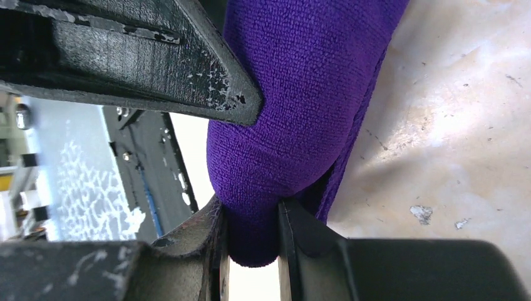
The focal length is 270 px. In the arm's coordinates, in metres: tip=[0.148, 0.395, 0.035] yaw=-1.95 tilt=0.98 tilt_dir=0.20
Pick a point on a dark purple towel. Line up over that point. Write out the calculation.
Dark purple towel: pixel (309, 44)
Spot straight below the gripper: (282, 183)
Offset right in the picture ≈ 0.047 m
Offset up in the picture ≈ 0.062 m
Picture right, in the arm's axes = (cos(yaw), sin(yaw)) = (cos(-1.95), sin(-1.95)) = (-0.370, -0.929)
Picture up, in the arm's axes = (-sin(yaw), cos(yaw)) = (0.929, -0.370)
Move = offset right * picture right + offset up * picture up = 0.047 * (-0.370, -0.929) + 0.062 * (0.929, -0.370) = (0.040, -0.067) m
Target = tip + move = (0.148, 0.395) + (0.040, -0.067) = (0.188, 0.328) m
Distance to move = sqrt(0.040^2 + (-0.067)^2) = 0.078 m
Lined up before moving (within 0.02 m)? 0.078 >= 0.02, so no
